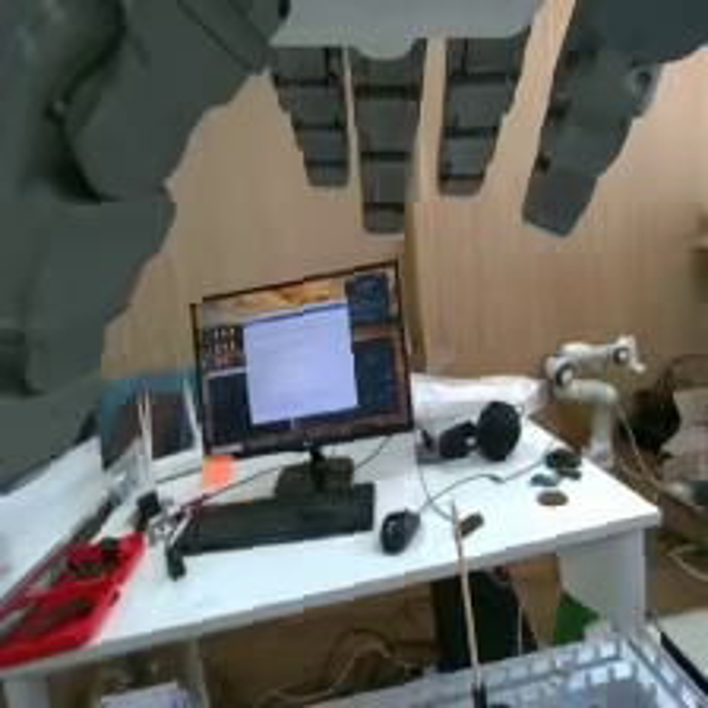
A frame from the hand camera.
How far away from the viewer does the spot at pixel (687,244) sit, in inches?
about 104.4 in

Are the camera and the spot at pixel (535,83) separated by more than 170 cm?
yes

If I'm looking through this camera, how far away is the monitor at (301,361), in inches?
about 41.8 in

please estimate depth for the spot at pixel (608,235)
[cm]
about 260.4 cm

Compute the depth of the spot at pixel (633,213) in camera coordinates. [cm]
about 261.2 cm

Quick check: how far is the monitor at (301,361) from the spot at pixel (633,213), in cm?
about 247.3 cm

